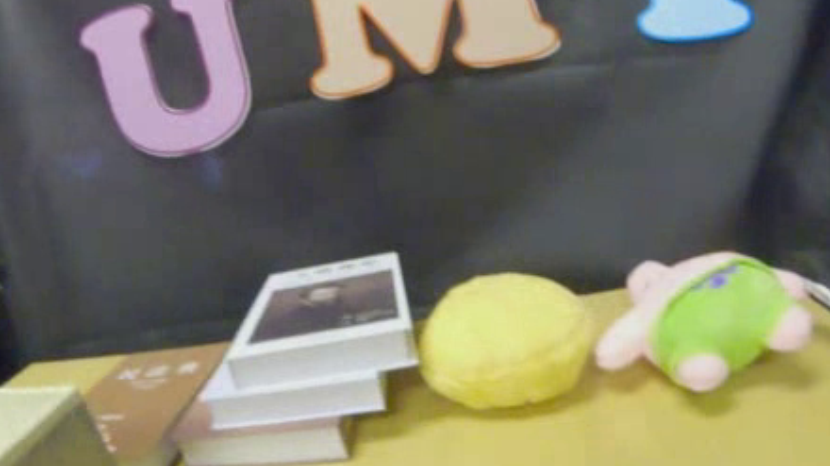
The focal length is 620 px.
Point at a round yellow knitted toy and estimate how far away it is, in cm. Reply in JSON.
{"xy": [508, 332], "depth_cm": 55.6}
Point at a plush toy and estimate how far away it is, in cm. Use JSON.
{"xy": [717, 304], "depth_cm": 50.7}
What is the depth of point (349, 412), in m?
0.56
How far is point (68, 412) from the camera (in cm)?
36.4
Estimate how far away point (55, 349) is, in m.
1.09
